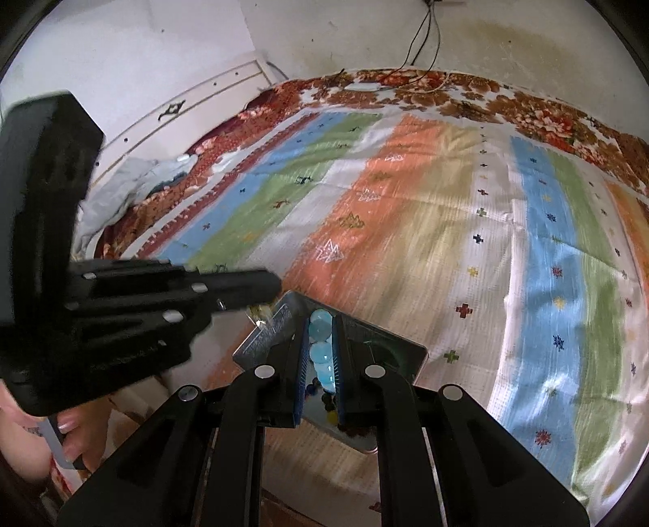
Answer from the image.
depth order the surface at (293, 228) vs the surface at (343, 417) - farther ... surface at (293, 228)
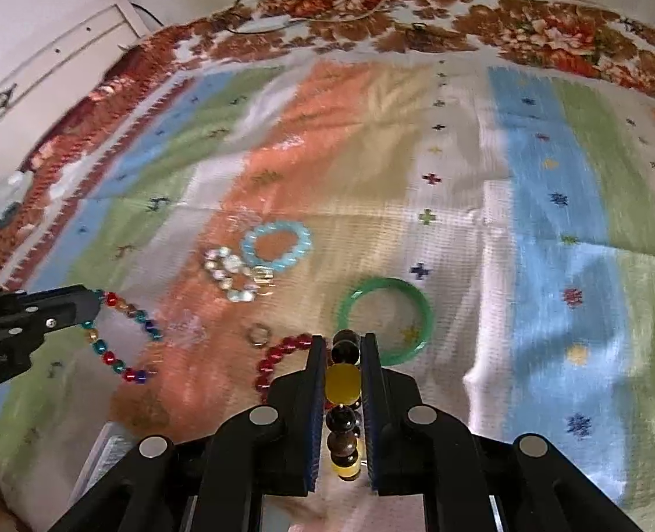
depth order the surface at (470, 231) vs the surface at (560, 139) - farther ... surface at (560, 139)
